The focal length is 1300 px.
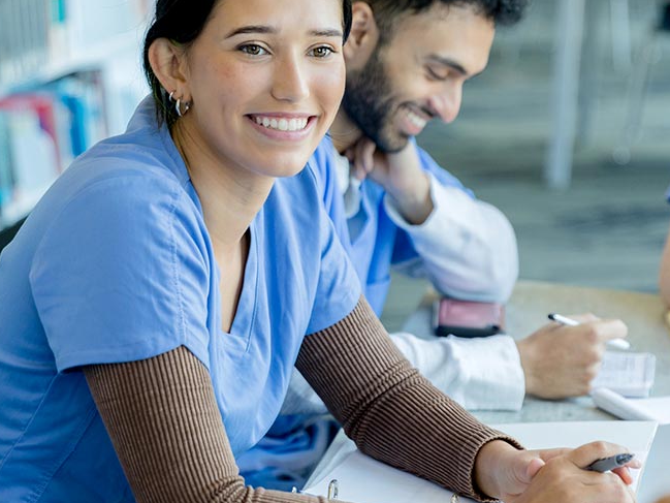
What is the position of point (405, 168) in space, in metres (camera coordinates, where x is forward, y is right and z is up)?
(1.98, 0.11, 0.12)

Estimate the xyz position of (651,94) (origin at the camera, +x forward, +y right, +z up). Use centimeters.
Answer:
(697, 166, 83)

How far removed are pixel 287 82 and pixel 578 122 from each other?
15.6 feet

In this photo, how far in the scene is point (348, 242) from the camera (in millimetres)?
1772

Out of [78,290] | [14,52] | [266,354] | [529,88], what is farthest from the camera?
[529,88]

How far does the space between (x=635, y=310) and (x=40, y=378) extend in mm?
1054

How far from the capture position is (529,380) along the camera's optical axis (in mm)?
1658

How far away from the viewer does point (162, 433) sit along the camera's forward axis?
1.16 m

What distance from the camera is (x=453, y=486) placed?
4.63 feet

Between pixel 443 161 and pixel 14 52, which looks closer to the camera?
pixel 14 52

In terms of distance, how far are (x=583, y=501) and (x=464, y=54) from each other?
2.76 ft

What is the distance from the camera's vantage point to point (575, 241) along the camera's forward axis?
15.4 ft

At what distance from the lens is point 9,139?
12.9ft

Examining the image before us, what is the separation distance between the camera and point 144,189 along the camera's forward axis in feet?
4.04

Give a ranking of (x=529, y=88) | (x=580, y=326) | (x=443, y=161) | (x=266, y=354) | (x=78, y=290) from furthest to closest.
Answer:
(x=529, y=88) > (x=443, y=161) > (x=580, y=326) > (x=266, y=354) > (x=78, y=290)

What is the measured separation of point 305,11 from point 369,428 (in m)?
0.47

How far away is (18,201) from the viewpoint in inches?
160

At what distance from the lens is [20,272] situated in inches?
49.8

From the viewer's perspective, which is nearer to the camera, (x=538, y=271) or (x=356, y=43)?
(x=356, y=43)

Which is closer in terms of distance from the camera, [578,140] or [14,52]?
[14,52]

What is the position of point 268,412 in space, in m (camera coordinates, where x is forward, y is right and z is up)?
(1.42, -0.07, -0.18)

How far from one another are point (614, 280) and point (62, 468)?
3252 millimetres

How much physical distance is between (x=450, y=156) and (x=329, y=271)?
4.19m
